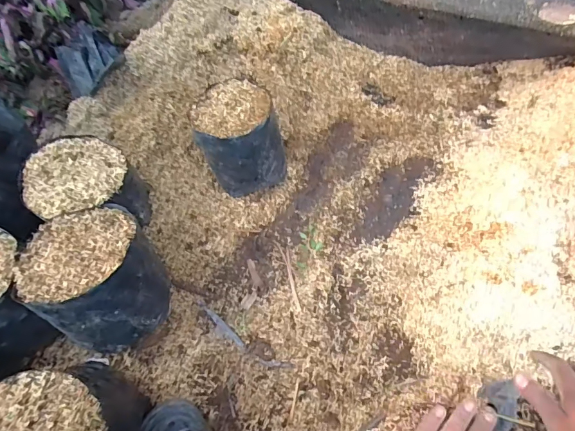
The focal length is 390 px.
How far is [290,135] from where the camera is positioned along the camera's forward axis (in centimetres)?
89.9

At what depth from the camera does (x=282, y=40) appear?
2.915 feet

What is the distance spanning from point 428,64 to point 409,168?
32.4 cm

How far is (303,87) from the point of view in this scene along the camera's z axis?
2.969 ft

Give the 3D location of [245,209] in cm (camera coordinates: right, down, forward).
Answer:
(-8.4, -1.3, 78.7)

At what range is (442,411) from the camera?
16.46 inches

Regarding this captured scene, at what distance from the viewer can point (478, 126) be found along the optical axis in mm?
869

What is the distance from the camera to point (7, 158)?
2.165 ft

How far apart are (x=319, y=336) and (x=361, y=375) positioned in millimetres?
88

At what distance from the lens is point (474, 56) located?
3.079ft

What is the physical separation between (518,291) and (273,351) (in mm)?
390

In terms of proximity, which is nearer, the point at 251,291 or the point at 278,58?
the point at 251,291

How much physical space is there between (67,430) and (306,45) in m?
0.834

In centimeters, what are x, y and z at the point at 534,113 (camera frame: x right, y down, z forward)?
(52.0, -21.5, 82.6)

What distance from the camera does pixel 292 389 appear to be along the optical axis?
0.606 m

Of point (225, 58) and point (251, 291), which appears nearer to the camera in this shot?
point (251, 291)

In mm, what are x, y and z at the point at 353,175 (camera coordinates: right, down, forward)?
(138, -83, 825)

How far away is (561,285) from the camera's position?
0.631m

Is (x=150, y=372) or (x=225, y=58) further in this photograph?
(x=225, y=58)

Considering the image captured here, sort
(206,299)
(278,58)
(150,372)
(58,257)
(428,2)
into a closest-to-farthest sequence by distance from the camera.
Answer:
(58,257), (150,372), (206,299), (428,2), (278,58)

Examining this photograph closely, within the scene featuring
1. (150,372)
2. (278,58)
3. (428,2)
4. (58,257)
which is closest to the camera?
(58,257)

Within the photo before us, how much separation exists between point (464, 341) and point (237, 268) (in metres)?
0.398

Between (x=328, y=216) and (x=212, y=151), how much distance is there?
25.3cm
